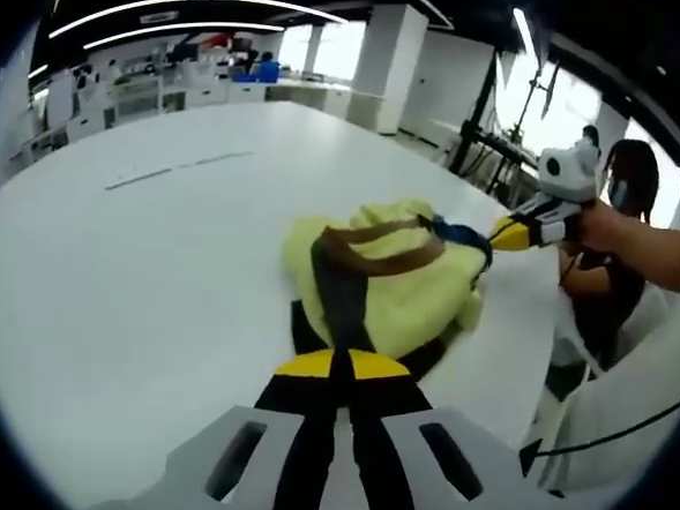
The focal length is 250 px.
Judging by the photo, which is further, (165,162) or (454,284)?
(165,162)

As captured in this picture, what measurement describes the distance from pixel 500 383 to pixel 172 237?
352mm

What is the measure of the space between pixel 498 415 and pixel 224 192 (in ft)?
1.289

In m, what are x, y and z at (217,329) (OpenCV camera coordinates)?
(-0.092, 0.056, 0.162)

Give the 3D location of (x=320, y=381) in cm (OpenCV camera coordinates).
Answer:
(-0.7, 4.8, 8.3)

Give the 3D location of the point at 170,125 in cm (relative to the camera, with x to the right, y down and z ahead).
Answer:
(-49.8, -37.5, 51.2)

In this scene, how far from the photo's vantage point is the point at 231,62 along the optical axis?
3.563 meters

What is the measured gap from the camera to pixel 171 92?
132.6cm

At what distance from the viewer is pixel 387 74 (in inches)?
121.65

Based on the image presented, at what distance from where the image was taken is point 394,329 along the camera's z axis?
0.155 m

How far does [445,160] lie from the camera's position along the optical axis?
1.901 m

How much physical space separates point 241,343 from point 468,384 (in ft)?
0.595

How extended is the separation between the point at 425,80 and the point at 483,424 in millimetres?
5117

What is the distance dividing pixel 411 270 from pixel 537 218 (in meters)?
0.194

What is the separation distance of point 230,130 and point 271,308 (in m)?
0.511

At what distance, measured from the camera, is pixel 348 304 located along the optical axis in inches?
6.26

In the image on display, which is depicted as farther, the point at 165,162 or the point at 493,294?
the point at 165,162

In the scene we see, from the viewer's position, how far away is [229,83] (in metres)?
1.636

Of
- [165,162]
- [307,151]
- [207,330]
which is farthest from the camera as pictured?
[307,151]

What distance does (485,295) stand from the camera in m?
0.243

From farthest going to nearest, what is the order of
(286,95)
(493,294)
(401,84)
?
(401,84) → (286,95) → (493,294)

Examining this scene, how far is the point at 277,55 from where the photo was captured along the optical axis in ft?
14.994
